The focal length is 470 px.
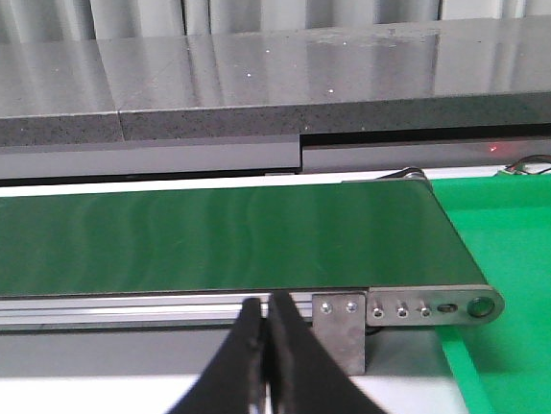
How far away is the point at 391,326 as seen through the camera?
300mm

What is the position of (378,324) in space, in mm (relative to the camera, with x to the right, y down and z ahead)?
(64, 73, 297)

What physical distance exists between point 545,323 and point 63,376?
1.143 ft

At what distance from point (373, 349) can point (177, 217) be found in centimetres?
18.2

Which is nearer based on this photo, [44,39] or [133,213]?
[133,213]

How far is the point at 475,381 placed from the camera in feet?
0.914

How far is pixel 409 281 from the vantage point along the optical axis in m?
0.297

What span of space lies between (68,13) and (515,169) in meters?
1.033

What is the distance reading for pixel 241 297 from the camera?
0.299m

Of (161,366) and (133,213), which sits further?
(133,213)

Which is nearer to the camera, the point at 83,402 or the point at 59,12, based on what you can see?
the point at 83,402

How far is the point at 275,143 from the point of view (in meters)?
0.601

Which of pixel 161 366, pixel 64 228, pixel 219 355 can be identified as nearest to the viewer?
pixel 219 355

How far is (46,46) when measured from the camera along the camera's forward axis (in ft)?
3.274

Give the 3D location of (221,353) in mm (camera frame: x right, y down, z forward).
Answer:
(-10, 27, 86)

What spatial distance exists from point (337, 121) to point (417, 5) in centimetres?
70.0

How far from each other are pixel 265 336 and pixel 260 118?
498 millimetres

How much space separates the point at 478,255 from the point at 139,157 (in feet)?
1.367

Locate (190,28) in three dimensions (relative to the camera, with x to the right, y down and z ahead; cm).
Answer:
(-20.4, -42.8, 112.9)

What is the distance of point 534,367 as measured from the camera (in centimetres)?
31.9

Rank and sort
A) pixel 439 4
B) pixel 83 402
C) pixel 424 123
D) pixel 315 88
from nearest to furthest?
pixel 83 402
pixel 424 123
pixel 315 88
pixel 439 4

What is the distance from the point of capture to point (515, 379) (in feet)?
1.021

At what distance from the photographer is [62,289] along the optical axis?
307mm
